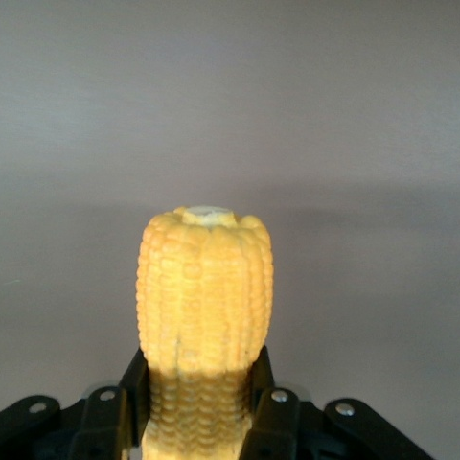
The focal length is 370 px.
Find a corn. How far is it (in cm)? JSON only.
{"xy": [204, 264], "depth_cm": 11.1}
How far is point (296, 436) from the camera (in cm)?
9.7
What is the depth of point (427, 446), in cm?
28.2
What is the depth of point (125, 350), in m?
0.270
